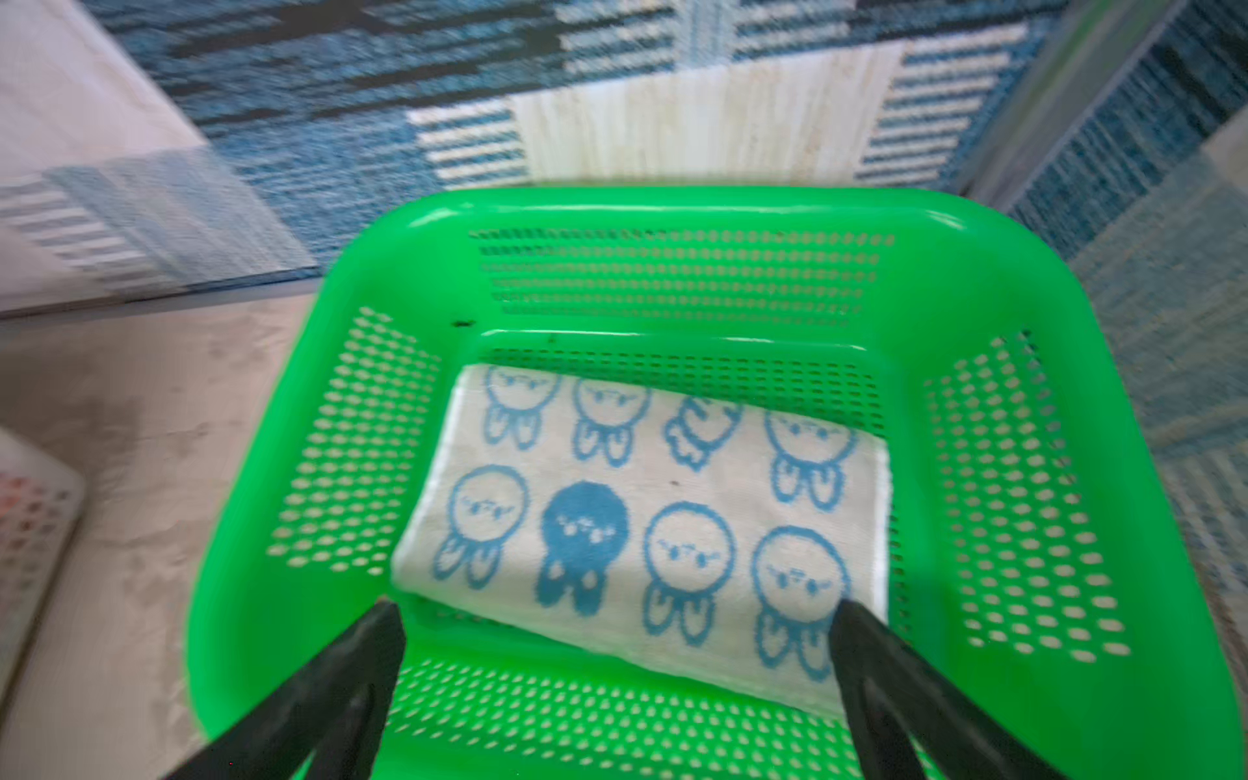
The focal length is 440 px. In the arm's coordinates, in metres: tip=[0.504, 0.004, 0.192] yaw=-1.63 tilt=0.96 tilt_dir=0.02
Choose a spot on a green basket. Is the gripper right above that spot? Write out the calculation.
Green basket: at (886, 312)
Going straight down, the gripper lands at: (643, 634)
Offset right in the image ~ 0.154 m
Offset up in the image ~ 0.160 m
Image right, in the arm's axes = (cos(yaw), sin(yaw)) = (cos(-1.63), sin(-1.63)) = (-0.059, -0.998)
Image up, in the arm's axes = (-sin(yaw), cos(yaw)) = (0.998, -0.059)
Move = offset right * image right + offset up * image up = 0.154 * (-0.059, -0.998) + 0.160 * (0.998, -0.059) = (0.151, -0.163) m
Goal = tip + move = (0.504, 0.004) + (0.151, -0.163) = (0.655, -0.159) m
Length of the move = sqrt(0.151**2 + (-0.163)**2) = 0.222 m
Lined up (within 0.02 m)? 0.222 >= 0.02, so no
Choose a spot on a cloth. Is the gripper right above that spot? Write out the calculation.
Cloth: at (656, 526)
Going straight down, the gripper lands at: (643, 634)
Offset right in the image ~ 0.009 m
Offset up in the image ~ 0.050 m
Image right, in the arm's axes = (cos(yaw), sin(yaw)) = (cos(-1.63), sin(-1.63)) = (-0.059, -0.998)
Image up, in the arm's axes = (-sin(yaw), cos(yaw)) = (0.998, -0.059)
Move = offset right * image right + offset up * image up = 0.009 * (-0.059, -0.998) + 0.050 * (0.998, -0.059) = (0.049, -0.012) m
Goal = tip + move = (0.504, 0.004) + (0.049, -0.012) = (0.553, -0.008) m
Length of the move = sqrt(0.049**2 + (-0.012)**2) = 0.050 m
Lined up (within 0.02 m)? 0.050 >= 0.02, so no
